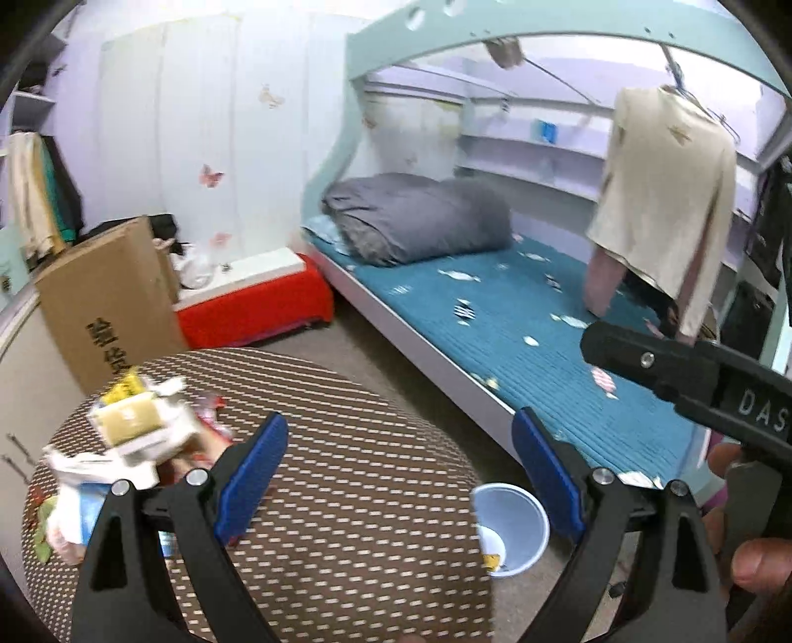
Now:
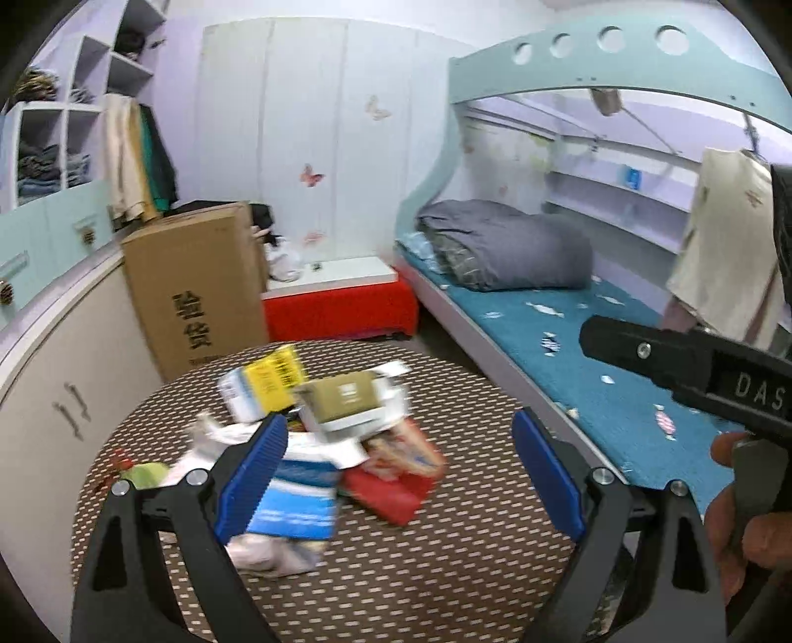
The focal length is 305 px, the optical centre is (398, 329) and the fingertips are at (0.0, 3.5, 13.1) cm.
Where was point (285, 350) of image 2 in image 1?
[129, 374]
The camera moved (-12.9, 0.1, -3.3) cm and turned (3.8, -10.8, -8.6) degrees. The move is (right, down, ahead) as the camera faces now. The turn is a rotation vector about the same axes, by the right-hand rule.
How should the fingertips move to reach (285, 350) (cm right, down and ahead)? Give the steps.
Match in image 1: (129, 374)
Lens distortion: too large to triangulate
Depth by eye ≈ 31.6 cm
Right of the camera ≈ -12.4 cm
Down from the camera ≈ 2.3 cm
Offset = (right, down, depth) - fingertips = (-12.4, 2.3, 31.6) - (0.0, 3.5, 13.1) = (-12.4, -1.2, 18.5) cm
Between the fingers? no
